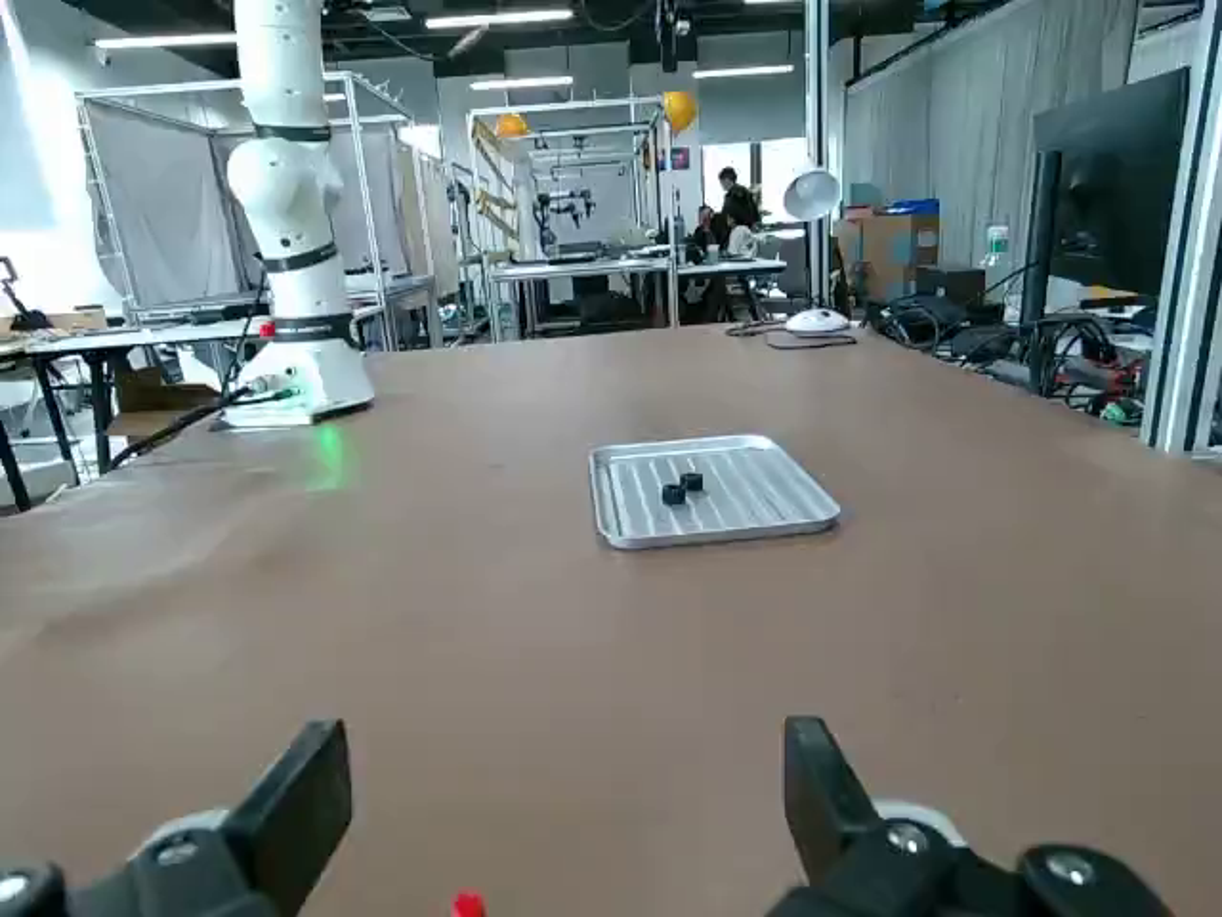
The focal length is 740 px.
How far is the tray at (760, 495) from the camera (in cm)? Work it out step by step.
Real span ≈ 20.1 cm
Edge pixels: (594, 500), (815, 480)
Apparent span = √((815 - 594)² + (500 - 480)²) = 222 px
Distance from the camera = focal length × real span / apparent span = 740 × 20.1 / 222 = 67.0 cm
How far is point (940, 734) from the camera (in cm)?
35.6
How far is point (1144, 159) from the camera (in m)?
1.11
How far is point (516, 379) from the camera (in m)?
1.32
